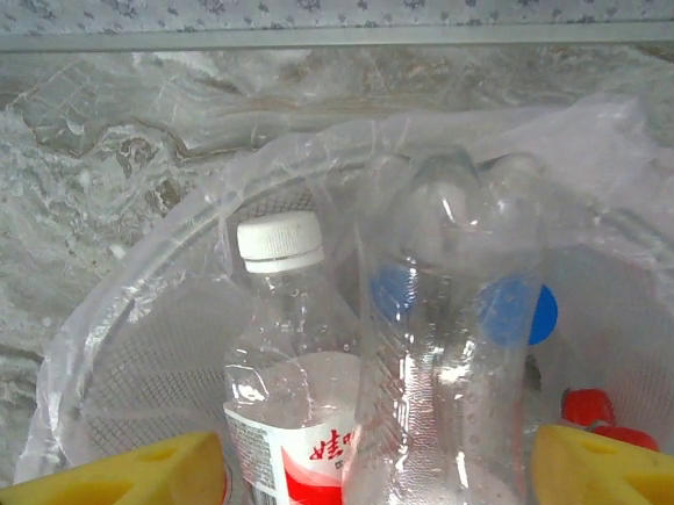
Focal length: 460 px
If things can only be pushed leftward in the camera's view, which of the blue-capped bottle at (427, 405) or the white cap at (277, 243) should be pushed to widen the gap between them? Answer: The white cap
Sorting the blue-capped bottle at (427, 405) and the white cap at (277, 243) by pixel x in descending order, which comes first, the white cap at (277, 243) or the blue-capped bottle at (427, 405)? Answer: The blue-capped bottle
